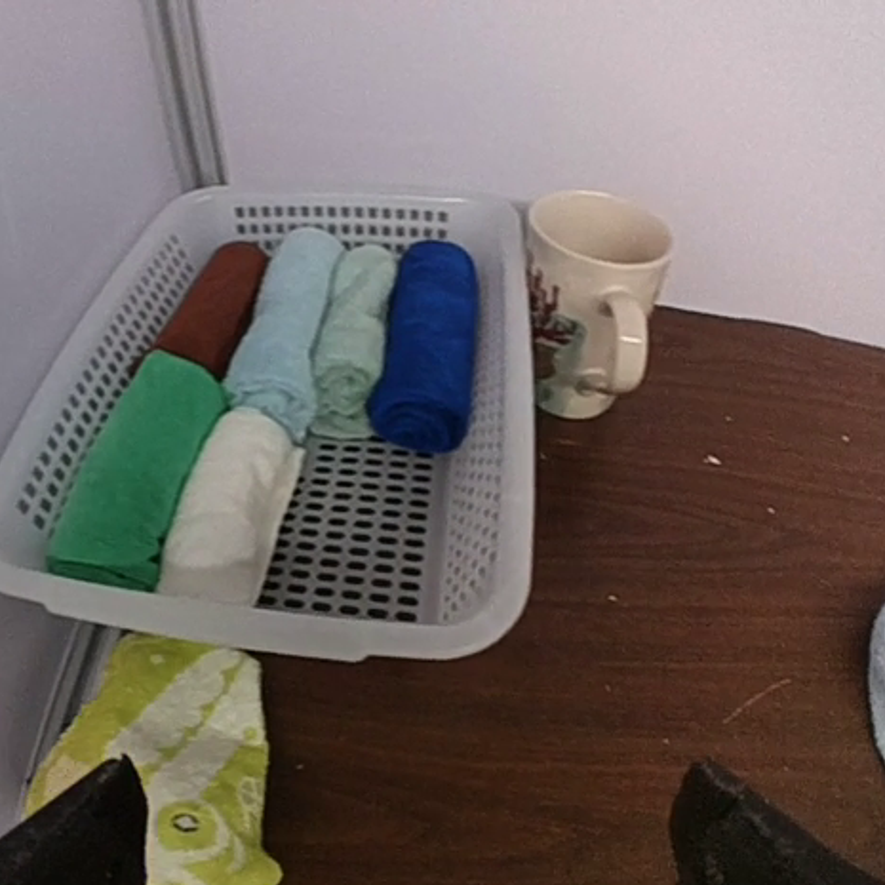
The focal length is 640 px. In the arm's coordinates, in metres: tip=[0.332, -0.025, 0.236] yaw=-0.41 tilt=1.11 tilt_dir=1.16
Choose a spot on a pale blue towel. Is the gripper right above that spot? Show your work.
Pale blue towel: pixel (269, 379)
Where the gripper would land: (409, 882)
Gap right in the image ≈ -0.082 m
Gap up in the image ≈ 0.257 m
Image right, in the arm's axes = (cos(yaw), sin(yaw)) = (cos(-0.41), sin(-0.41)) = (0.917, -0.399)
Image up, in the arm's axes = (-sin(yaw), cos(yaw)) = (0.399, 0.917)
Move = gap right × image right + gap up × image up = -0.082 × (0.917, -0.399) + 0.257 × (0.399, 0.917) = (0.027, 0.268) m
Goal = tip + move = (0.332, -0.025) + (0.027, 0.268) = (0.359, 0.243) m
Distance to move = √(0.027² + 0.268²) = 0.269 m
Lined up (within 0.02 m)? 0.269 ≥ 0.02, so no
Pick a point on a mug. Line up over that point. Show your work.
Mug: pixel (629, 246)
Where the gripper would land: (409, 882)
Gap right in the image ≈ 0.142 m
Gap up in the image ≈ 0.340 m
Image right, in the arm's axes = (cos(yaw), sin(yaw)) = (cos(-0.41), sin(-0.41)) = (0.917, -0.399)
Image up, in the arm's axes = (-sin(yaw), cos(yaw)) = (0.399, 0.917)
Move = gap right × image right + gap up × image up = 0.142 × (0.917, -0.399) + 0.340 × (0.399, 0.917) = (0.266, 0.255) m
Goal = tip + move = (0.332, -0.025) + (0.266, 0.255) = (0.598, 0.230) m
Distance to move = √(0.266² + 0.255²) = 0.368 m
Lined up already (within 0.02 m)? 0.368 ≥ 0.02, so no
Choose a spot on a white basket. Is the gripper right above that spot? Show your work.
White basket: pixel (400, 560)
Where the gripper would land: (409, 882)
Gap right in the image ≈ -0.006 m
Gap up in the image ≈ 0.177 m
Image right, in the arm's axes = (cos(yaw), sin(yaw)) = (cos(-0.41), sin(-0.41)) = (0.917, -0.399)
Image up, in the arm's axes = (-sin(yaw), cos(yaw)) = (0.399, 0.917)
Move = gap right × image right + gap up × image up = -0.006 × (0.917, -0.399) + 0.177 × (0.399, 0.917) = (0.065, 0.165) m
Goal = tip + move = (0.332, -0.025) + (0.065, 0.165) = (0.397, 0.140) m
Distance to move = √(0.065² + 0.165²) = 0.177 m
Lined up (within 0.02 m)? 0.177 ≥ 0.02, so no
